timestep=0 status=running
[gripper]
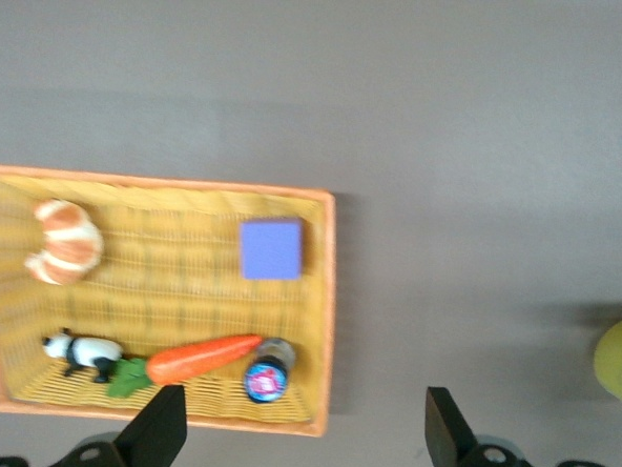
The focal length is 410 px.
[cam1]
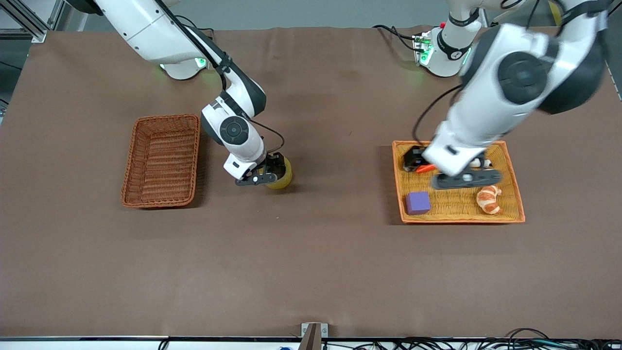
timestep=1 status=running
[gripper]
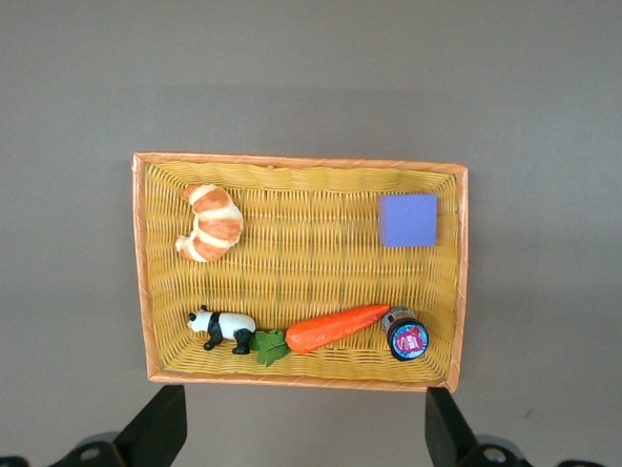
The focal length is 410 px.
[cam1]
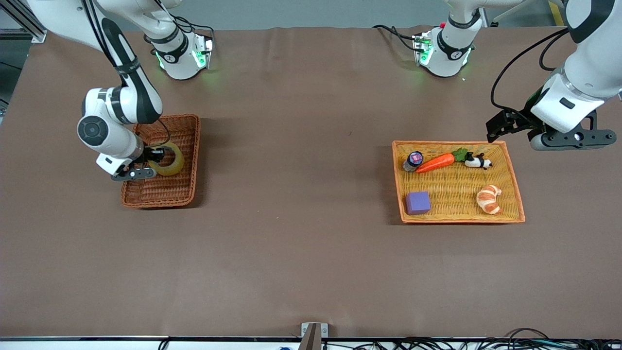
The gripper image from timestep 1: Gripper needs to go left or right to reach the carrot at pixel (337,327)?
Right

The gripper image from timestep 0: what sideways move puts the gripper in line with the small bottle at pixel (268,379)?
57 mm to the left

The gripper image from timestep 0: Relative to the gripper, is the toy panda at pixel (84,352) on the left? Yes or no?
Yes

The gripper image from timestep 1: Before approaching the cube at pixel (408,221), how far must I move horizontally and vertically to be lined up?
101 mm to the right, 76 mm up

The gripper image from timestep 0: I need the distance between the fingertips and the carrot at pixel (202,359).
363 mm

